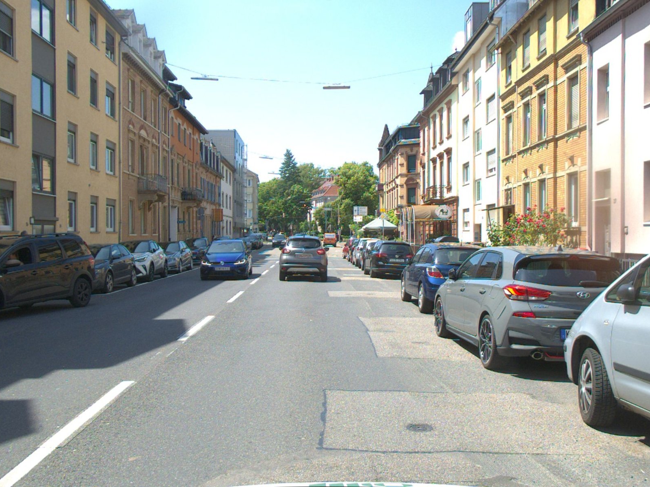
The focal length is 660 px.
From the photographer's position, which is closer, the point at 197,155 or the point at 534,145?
the point at 534,145

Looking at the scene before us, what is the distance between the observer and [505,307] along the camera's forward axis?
7565 millimetres

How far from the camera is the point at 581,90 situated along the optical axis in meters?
22.7

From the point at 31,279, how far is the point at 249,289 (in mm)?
7440

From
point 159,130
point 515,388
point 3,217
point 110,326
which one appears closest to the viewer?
point 515,388

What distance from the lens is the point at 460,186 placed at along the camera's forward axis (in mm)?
42540

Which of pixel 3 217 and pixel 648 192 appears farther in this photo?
pixel 3 217

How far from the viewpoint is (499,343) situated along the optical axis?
768 cm

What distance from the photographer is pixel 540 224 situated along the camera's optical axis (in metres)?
22.1

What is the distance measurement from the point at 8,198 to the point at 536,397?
66.1 feet

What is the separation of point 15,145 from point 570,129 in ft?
64.1

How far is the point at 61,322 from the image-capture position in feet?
41.4

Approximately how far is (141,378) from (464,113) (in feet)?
120

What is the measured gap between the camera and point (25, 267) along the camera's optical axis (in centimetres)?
1415

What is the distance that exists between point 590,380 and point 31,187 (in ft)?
72.6

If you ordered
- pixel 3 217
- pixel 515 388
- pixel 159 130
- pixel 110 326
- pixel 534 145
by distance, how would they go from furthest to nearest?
pixel 159 130
pixel 534 145
pixel 3 217
pixel 110 326
pixel 515 388

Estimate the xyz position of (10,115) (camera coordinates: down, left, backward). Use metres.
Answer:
(-4.12, 10.56, -22.06)

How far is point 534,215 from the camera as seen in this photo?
23085 mm

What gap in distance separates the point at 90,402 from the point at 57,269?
30.1 ft

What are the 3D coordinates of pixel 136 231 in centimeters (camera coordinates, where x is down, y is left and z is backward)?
(-68, 1091, -3802)

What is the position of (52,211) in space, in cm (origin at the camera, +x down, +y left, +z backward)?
(-117, 1062, -2553)

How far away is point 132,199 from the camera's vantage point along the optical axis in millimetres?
37010

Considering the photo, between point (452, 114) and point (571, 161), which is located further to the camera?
point (452, 114)
